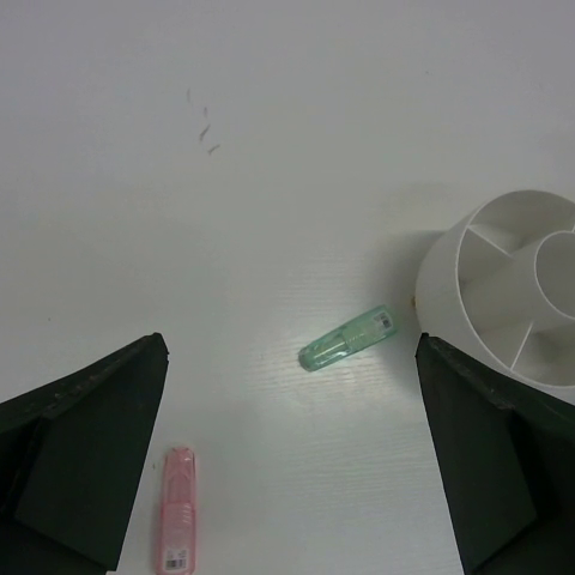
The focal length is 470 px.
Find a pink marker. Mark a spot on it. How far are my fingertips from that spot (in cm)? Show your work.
Where the fingertips would meet: at (289, 346), depth ~ 14.9 cm
Pink marker: at (177, 508), depth ~ 32.9 cm
Forward = object depth - fingertip depth = 32.9 - 14.9 = 18.0 cm
Right of the fingertips ~ -8.7 cm
Down from the fingertips ~ 13.7 cm
Straight-line distance = sqrt(forward**2 + right**2 + down**2) = sqrt(18.0**2 + (-8.7)**2 + 13.7**2) = 24.2 cm
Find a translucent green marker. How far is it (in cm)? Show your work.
Position in the image: (374, 326)
Edges: (301, 362), (392, 317)
Apparent span = sqrt((392 - 301)**2 + (362 - 317)**2) = 102 px
True span ~ 8.5 cm
Depth = focal length * true span / apparent span = 470 * 8.5 / 102 = 39.2 cm
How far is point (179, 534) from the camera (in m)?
0.324
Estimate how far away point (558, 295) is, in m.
0.343
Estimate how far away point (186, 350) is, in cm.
36.2
